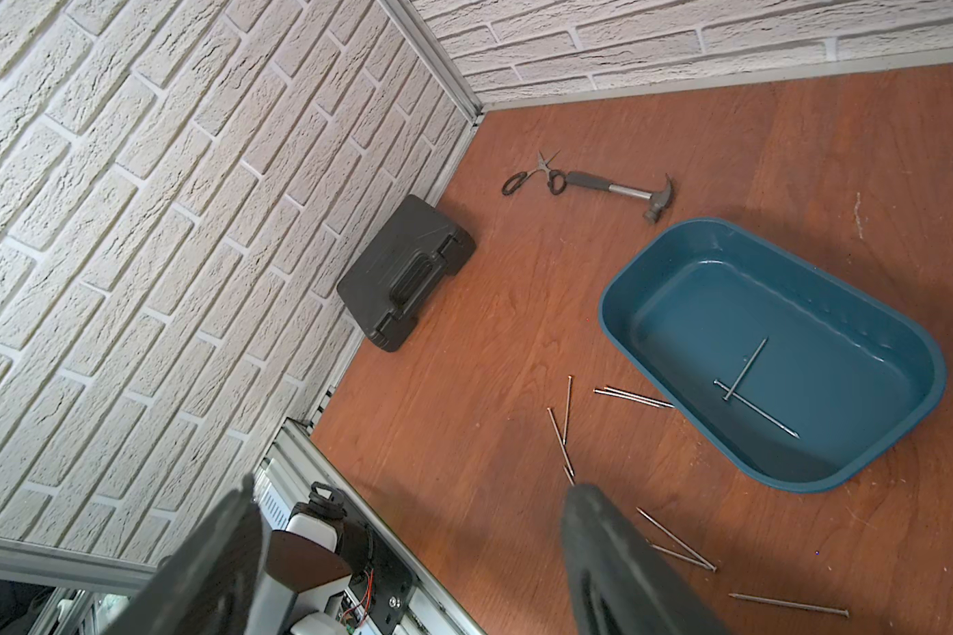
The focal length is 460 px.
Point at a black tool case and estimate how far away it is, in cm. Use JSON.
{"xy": [420, 249], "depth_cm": 80.5}
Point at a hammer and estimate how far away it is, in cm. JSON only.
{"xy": [580, 178], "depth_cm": 70.2}
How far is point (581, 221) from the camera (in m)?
0.671
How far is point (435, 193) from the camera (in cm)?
102.3
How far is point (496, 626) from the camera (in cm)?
48.2
